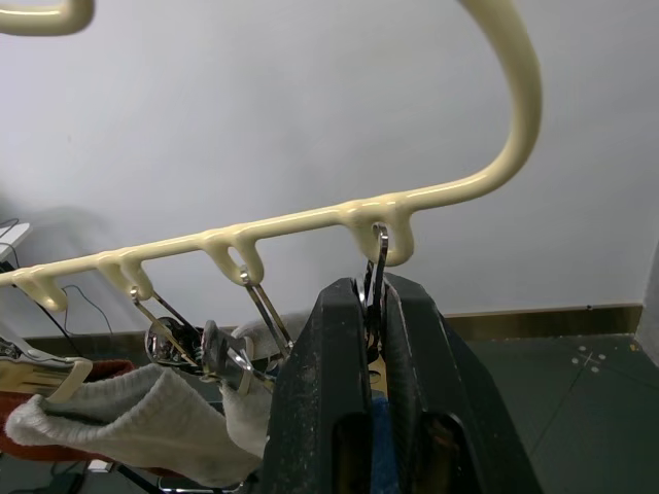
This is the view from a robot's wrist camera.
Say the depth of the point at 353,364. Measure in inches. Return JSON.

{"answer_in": 2.6}

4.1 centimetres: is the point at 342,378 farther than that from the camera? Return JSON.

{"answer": true}

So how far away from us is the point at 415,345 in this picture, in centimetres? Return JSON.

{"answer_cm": 7.1}

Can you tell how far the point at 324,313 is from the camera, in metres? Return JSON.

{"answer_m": 0.080}

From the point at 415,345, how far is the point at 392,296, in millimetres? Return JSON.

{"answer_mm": 18}

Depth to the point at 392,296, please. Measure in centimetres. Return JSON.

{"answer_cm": 8.8}

